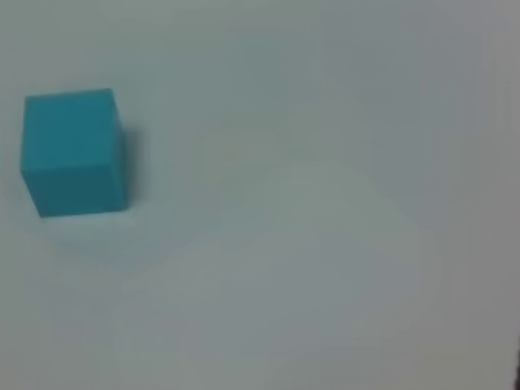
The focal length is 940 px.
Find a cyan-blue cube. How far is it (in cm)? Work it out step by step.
Pixel: (71, 161)
Opposite edges: (67, 94), (77, 214)
Span in pixels = √((77 − 67)² + (214 − 94)²) = 120 px
Real span ≈ 5.3 cm
Depth = focal length × real span / span in pixels = 940 × 5.3 / 120 = 41.5 cm
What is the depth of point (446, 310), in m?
0.371
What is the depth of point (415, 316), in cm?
37.1
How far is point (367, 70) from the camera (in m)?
0.451
